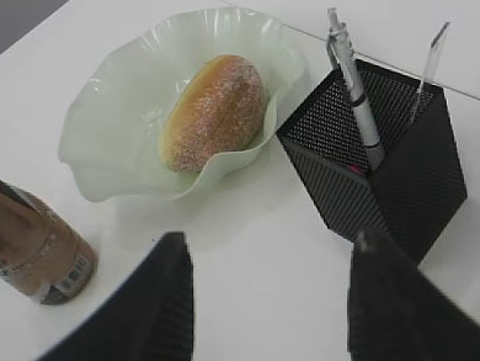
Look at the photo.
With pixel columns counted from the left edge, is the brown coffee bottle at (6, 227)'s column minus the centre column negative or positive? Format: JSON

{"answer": "negative"}

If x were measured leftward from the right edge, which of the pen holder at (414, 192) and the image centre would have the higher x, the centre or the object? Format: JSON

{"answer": "the centre"}

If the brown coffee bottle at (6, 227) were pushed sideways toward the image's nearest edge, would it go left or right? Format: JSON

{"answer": "left"}

